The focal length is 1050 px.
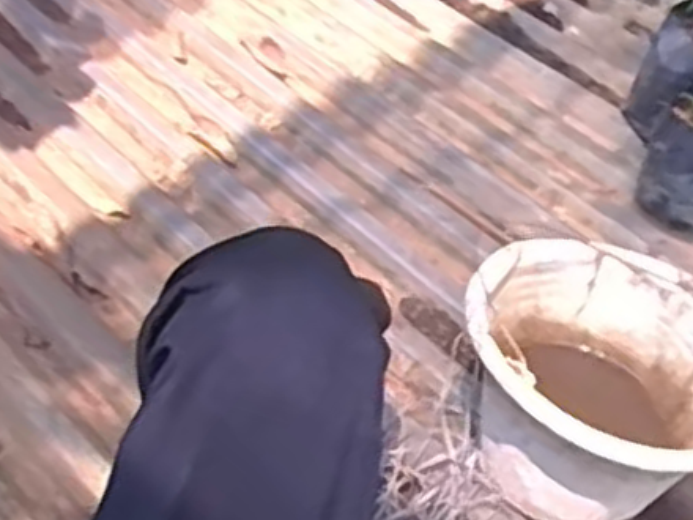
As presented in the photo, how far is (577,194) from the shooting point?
1.247m

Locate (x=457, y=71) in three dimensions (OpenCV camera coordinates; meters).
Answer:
(0.149, -0.250, 1.403)

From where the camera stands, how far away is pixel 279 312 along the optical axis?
469 mm

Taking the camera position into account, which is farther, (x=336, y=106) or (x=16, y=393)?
(x=336, y=106)

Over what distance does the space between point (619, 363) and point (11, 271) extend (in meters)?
0.616

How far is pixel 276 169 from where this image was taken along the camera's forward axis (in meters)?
1.246

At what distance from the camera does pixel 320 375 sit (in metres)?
0.473

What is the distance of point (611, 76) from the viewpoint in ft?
4.616

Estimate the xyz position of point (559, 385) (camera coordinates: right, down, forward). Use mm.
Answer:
(200, 117, 974)

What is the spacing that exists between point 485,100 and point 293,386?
95.9cm

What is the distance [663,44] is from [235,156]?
532 mm

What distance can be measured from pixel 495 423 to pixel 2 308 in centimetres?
51.4

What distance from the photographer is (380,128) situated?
1305 millimetres

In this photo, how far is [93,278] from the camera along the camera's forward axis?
111.2 centimetres

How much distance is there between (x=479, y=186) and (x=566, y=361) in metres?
0.325

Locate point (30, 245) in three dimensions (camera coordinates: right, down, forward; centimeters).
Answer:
(-33.1, -1.5, 112.5)

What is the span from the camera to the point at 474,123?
4.360 ft

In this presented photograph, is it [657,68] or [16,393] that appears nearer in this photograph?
[16,393]

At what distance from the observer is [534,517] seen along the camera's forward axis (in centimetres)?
89.3

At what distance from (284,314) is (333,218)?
712 millimetres
